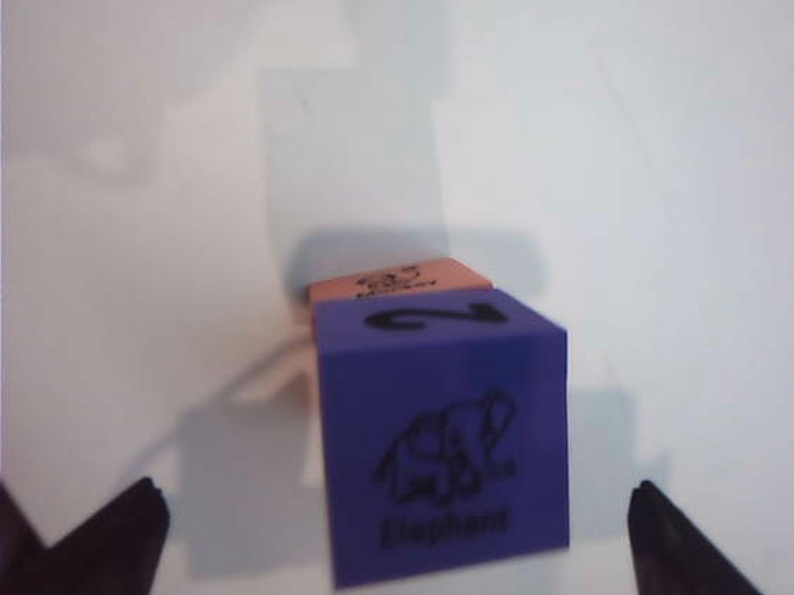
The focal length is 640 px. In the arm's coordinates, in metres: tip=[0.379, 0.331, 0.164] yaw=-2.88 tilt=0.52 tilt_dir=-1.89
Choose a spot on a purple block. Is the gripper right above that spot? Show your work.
Purple block: pixel (444, 435)
Where the gripper would land: (371, 434)
Error right in the picture ≈ 0.014 m
Error up in the picture ≈ -0.002 m
Picture right, in the arm's axes = (cos(yaw), sin(yaw)) = (cos(-2.88), sin(-2.88)) = (-0.966, -0.259)
Picture up, in the arm's axes = (-sin(yaw), cos(yaw)) = (0.259, -0.966)
Move = error right · picture right + error up · picture up = 0.014 · (-0.966, -0.259) + (-0.002) · (0.259, -0.966) = (-0.014, -0.002) m
Target = tip + move = (0.379, 0.331) + (-0.014, -0.002) = (0.365, 0.329) m
Length of the move = √((-0.014)² + (-0.002)²) = 0.014 m
Lined up (within 0.02 m)? 0.014 < 0.02, so yes
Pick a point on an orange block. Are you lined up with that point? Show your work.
Orange block: pixel (399, 283)
Where the gripper would land: (371, 434)
Error right in the picture ≈ 0.018 m
Error up in the picture ≈ 0.017 m
Picture right, in the arm's axes = (cos(yaw), sin(yaw)) = (cos(-2.88), sin(-2.88)) = (-0.966, -0.259)
Picture up, in the arm's axes = (-sin(yaw), cos(yaw)) = (0.259, -0.966)
Move = error right · picture right + error up · picture up = 0.018 · (-0.966, -0.259) + 0.017 · (0.259, -0.966) = (-0.013, -0.021) m
Target = tip + move = (0.379, 0.331) + (-0.013, -0.021) = (0.366, 0.310) m
Length of the move = √((-0.013)² + (-0.021)²) = 0.025 m
Lined up (within 0.02 m)? 0.025 ≥ 0.02, so no
